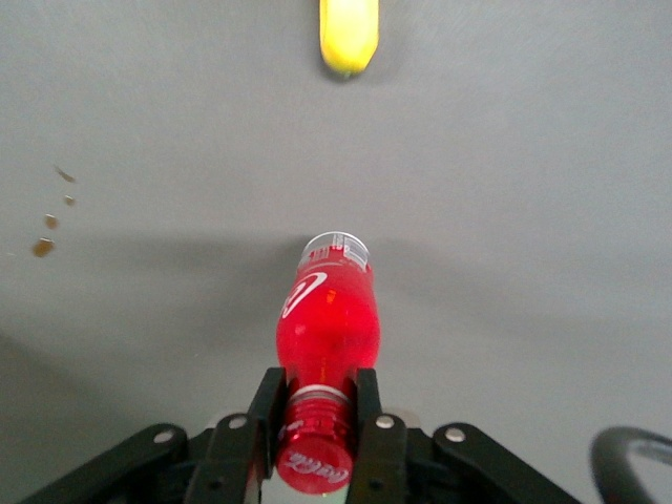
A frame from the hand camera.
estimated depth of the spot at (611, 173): 34.8cm
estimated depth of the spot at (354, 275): 21.4cm
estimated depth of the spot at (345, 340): 16.4cm
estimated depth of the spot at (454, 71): 32.3cm
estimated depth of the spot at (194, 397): 41.3cm
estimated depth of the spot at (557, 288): 38.0cm
